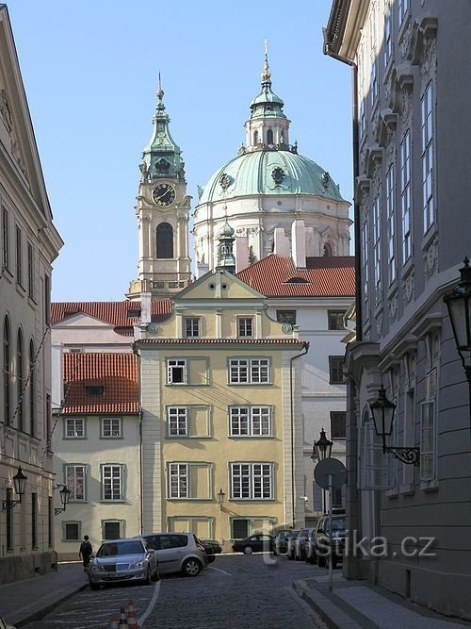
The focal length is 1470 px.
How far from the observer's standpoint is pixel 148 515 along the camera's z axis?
68750 mm

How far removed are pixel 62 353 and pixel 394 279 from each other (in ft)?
172

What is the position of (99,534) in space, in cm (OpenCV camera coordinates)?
(-640, 1032, 6912)

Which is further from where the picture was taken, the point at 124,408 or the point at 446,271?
the point at 124,408

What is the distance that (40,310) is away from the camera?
47000 mm

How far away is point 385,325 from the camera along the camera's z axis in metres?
27.2

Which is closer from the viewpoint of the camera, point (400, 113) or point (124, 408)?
point (400, 113)

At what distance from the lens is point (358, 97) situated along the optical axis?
3297 centimetres

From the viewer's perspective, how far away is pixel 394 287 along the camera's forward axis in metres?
25.6

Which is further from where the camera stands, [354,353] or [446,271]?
[354,353]

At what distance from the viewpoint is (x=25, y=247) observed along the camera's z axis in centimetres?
4350

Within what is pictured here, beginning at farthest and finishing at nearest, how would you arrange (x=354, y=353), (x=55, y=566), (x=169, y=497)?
1. (x=169, y=497)
2. (x=55, y=566)
3. (x=354, y=353)

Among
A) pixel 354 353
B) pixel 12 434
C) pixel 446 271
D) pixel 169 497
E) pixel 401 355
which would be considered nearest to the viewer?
pixel 446 271

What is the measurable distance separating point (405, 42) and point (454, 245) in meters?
5.75

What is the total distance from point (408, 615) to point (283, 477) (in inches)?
1947

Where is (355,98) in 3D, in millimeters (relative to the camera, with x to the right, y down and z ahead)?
(2713, -4872, 33219)

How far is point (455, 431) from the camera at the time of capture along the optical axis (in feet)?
62.3

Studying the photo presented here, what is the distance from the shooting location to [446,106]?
19625 mm

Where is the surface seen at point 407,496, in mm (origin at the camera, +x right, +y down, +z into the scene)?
(2745, 2903, 23484)

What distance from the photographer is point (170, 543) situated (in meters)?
41.1

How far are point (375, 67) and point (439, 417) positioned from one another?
11225 millimetres

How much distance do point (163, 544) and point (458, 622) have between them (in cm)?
2353

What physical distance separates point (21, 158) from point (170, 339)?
26903 millimetres
